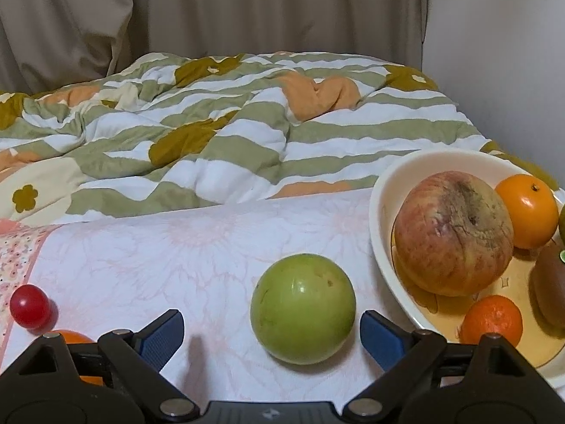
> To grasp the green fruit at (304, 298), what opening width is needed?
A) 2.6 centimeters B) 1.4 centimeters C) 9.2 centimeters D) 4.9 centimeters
D
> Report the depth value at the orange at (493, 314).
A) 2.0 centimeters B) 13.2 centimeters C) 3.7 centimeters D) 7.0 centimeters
B
